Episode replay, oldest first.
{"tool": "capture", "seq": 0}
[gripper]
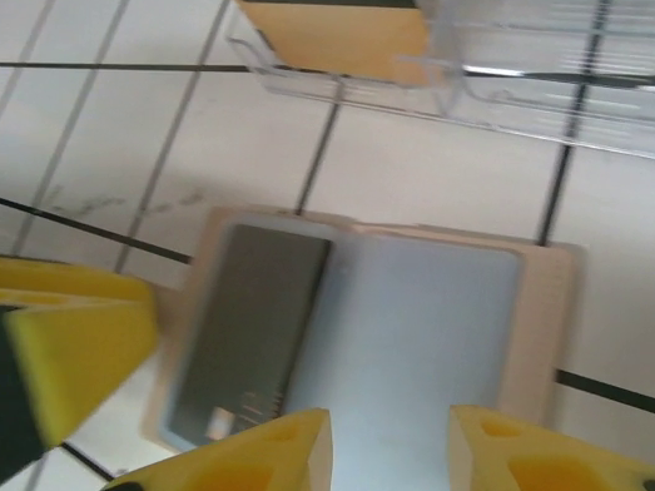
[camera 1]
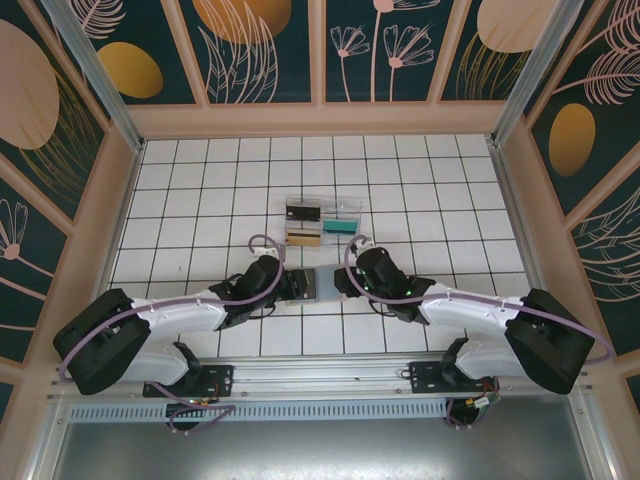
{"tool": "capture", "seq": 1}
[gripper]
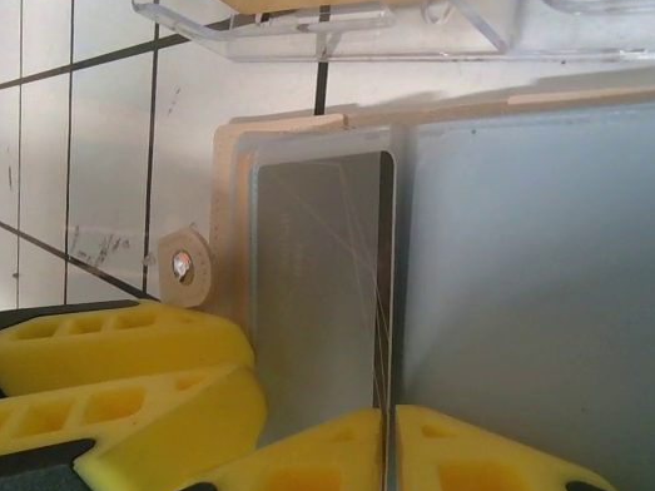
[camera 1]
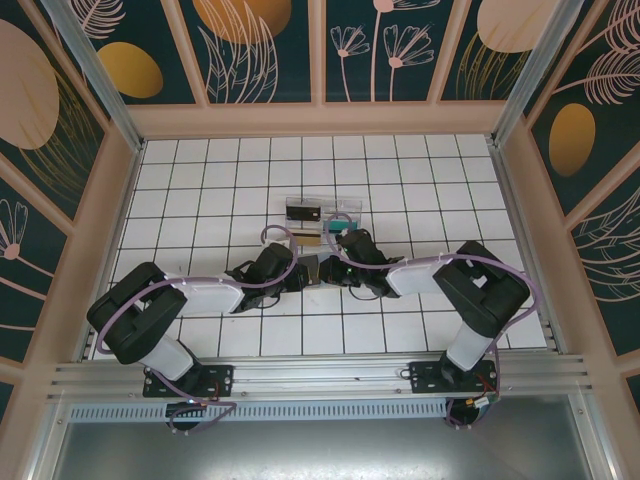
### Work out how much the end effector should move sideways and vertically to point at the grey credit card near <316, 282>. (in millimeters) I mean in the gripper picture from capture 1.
17 mm left / 12 mm up

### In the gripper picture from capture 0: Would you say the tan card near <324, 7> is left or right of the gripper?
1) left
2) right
1)

